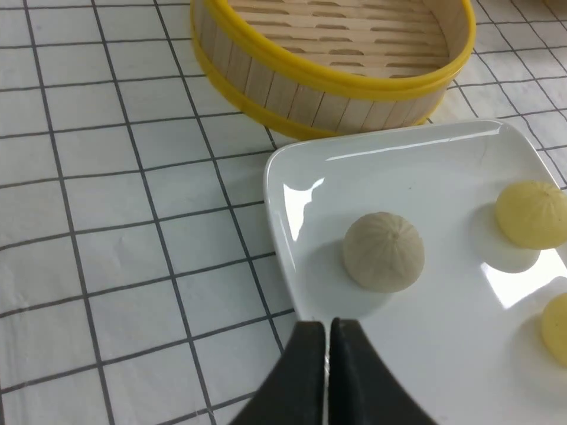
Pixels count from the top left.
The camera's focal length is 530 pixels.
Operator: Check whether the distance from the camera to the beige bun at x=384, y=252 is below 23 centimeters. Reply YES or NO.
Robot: NO
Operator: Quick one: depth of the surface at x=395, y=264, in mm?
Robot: 310 millimeters
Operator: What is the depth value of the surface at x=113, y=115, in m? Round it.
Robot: 0.37 meters
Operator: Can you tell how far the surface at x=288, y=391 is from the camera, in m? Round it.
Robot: 0.08 meters
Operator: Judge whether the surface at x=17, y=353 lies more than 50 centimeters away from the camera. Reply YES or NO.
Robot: NO
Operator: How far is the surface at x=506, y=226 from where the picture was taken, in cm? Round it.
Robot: 38 centimeters
